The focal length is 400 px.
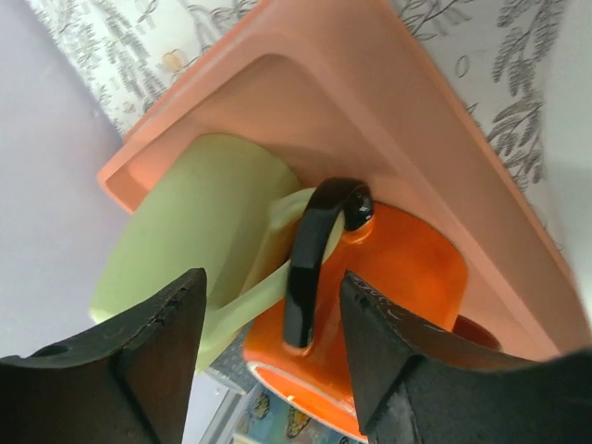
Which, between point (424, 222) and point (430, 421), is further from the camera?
point (424, 222)

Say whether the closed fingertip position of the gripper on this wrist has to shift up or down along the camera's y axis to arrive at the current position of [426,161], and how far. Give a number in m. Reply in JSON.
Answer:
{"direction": "up", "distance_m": 0.041}

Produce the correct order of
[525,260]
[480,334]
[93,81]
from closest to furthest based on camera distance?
[525,260] < [480,334] < [93,81]

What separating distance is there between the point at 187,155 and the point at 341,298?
0.370 ft

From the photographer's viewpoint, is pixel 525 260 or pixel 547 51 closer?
pixel 547 51

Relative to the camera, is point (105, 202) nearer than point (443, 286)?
No

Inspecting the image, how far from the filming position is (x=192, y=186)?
18.6cm

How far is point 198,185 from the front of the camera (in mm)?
185

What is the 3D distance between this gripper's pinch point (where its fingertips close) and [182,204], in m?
0.061

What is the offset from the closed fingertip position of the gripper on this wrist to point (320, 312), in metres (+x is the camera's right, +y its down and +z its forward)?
(0.019, 0.016, 0.010)

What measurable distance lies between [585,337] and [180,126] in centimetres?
22.8

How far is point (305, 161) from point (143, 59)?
0.108 meters

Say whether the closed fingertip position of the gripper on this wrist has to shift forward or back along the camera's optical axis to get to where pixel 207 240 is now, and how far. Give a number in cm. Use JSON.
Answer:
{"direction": "forward", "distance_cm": 2.3}

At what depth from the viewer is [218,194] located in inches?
7.19

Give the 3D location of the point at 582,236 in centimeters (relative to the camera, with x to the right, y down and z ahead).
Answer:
(5.0, 0.3, 7.1)

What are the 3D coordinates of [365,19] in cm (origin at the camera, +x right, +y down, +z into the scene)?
(2.2, -6.5, 12.9)

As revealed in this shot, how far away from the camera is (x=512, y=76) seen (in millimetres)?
136

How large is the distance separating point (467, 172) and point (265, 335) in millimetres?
102

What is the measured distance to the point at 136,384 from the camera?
7.4cm

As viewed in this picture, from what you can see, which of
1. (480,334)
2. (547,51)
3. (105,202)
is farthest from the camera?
(105,202)

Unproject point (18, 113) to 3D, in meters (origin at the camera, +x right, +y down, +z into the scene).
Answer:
(-0.171, -0.067, 0.235)

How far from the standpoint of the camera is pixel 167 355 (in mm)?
94

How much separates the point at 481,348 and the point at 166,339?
6.8 cm

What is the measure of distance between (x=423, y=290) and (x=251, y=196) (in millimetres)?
86

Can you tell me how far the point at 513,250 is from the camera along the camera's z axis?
163 mm

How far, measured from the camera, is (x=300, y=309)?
0.150 metres

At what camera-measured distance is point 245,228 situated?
179 millimetres
